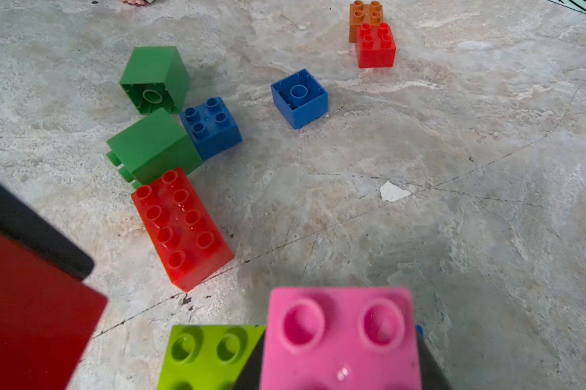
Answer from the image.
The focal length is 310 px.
### Seen from the camera, in which direction would pushing the dark green brick at (153, 77) sideways never bring it nearer to the orange brick at (366, 11): left or right?
left

### With pixel rows counted downward from the top edge, which has the larger row number, the dark green brick at (153, 77) or the orange brick at (366, 11)?
the dark green brick

### From the camera's view, is it untrue that the orange brick at (366, 11) is not to the right of the dark green brick at (153, 77)?
yes

### Would pushing the long red brick at (182, 228) toward the overturned blue brick at (300, 96) send it rightward in this image?
yes

### Suppose the long red brick at (182, 228) slid a tiny bit left within the picture. Would its on-screen distance from the small red brick at (376, 47) grow?
yes

